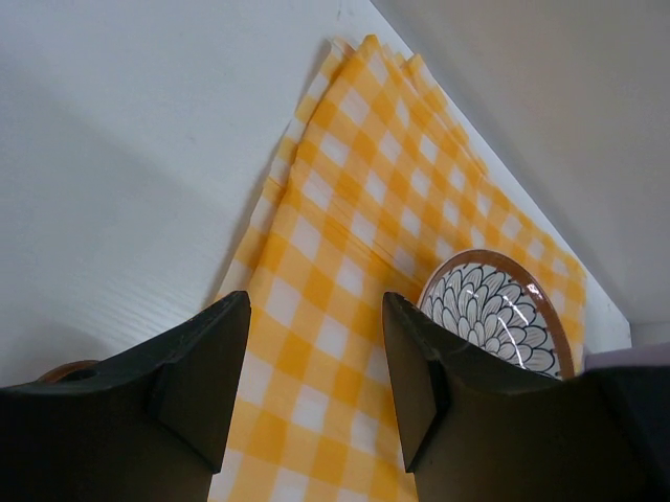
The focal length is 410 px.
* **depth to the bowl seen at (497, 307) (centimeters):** 40.9
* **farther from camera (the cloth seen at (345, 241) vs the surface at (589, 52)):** surface at (589, 52)
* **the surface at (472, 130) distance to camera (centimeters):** 53.6
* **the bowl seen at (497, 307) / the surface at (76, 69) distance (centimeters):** 38.9
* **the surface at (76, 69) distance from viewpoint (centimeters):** 22.6
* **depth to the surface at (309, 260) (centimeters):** 28.1
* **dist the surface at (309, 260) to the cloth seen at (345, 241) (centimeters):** 4.5
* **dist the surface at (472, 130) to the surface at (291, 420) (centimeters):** 44.2
